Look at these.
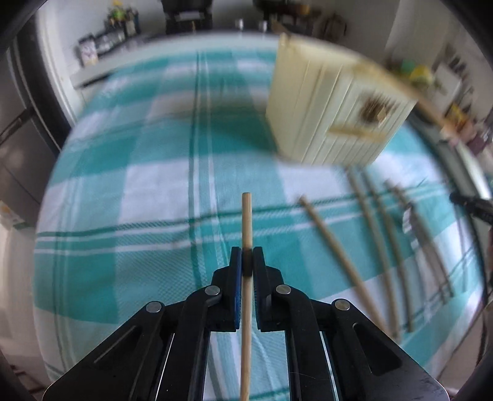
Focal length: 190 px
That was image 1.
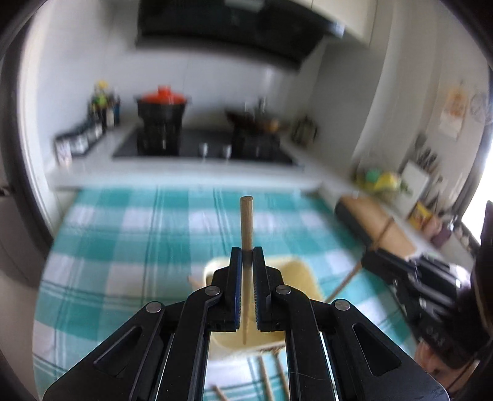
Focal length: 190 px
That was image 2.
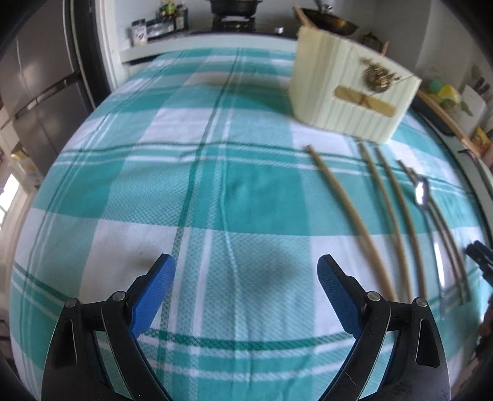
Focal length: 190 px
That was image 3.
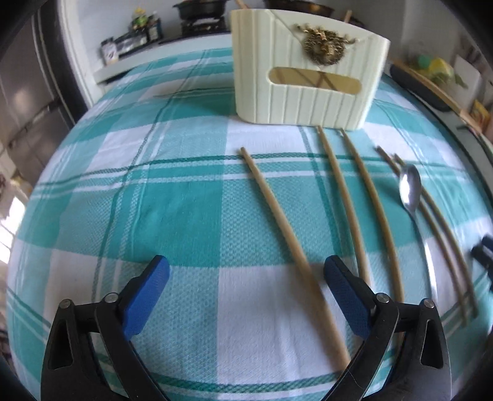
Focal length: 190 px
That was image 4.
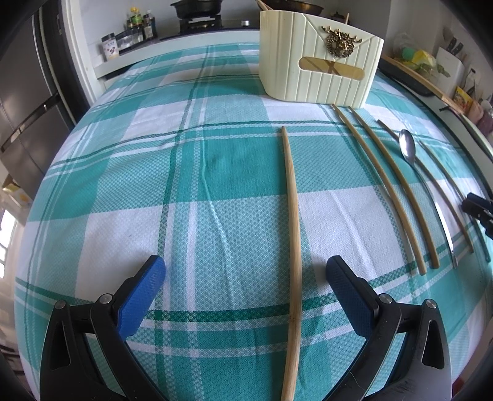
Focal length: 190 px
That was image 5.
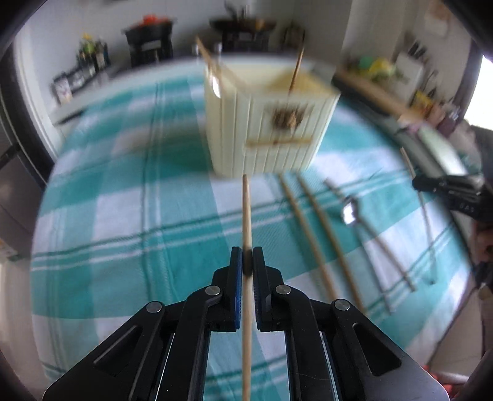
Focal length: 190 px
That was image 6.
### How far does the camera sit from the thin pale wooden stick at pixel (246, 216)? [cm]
~14.4 centimetres

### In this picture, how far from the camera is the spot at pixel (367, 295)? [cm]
~17.7 centimetres

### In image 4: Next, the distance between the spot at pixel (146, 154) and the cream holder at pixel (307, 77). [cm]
~17.8 centimetres

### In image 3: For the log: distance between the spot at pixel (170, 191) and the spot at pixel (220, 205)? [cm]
~4.5 centimetres

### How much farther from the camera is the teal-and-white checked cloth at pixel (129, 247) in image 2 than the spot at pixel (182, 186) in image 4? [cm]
20.6 centimetres

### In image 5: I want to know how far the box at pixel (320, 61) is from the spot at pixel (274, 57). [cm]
~5.6 centimetres

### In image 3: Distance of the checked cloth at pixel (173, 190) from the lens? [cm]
~15.2 centimetres

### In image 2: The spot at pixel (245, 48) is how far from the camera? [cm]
~70.7 centimetres

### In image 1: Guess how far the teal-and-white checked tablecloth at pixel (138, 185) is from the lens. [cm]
~18.7 centimetres

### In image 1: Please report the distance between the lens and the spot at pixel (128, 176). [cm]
~19.2 centimetres

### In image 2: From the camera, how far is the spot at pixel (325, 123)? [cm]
~95.6 centimetres

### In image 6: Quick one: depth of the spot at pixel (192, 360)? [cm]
~4.1 centimetres

